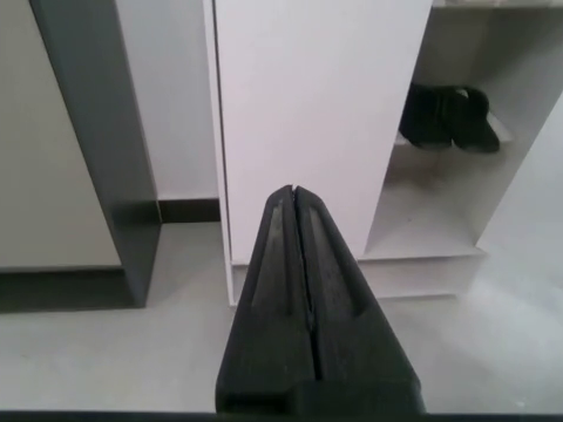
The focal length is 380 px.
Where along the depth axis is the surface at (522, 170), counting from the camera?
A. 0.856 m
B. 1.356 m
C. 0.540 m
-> C
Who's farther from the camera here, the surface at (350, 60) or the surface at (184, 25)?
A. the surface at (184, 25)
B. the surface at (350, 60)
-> A
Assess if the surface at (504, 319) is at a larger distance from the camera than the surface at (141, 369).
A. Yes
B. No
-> A
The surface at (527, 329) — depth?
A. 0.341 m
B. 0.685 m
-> B
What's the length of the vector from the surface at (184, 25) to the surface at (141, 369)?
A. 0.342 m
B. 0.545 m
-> B
